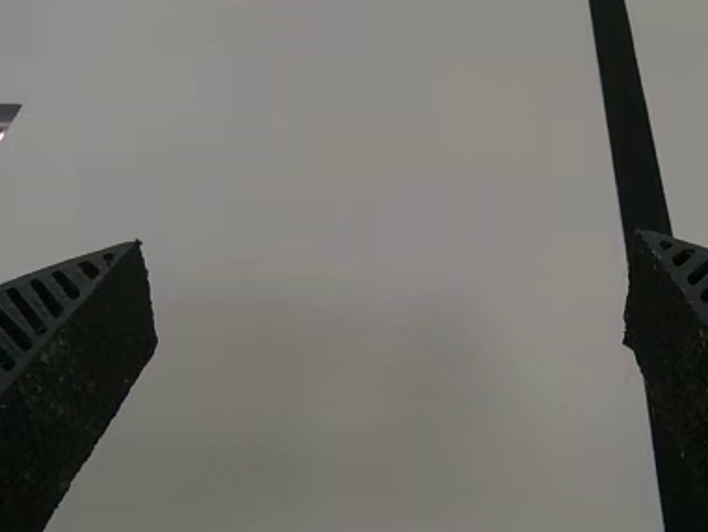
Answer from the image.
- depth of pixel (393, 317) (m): 0.333
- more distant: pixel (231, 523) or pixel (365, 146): pixel (365, 146)
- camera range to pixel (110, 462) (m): 0.302
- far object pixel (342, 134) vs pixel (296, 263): pixel (342, 134)
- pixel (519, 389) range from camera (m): 0.304
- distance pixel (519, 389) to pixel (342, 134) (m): 0.181
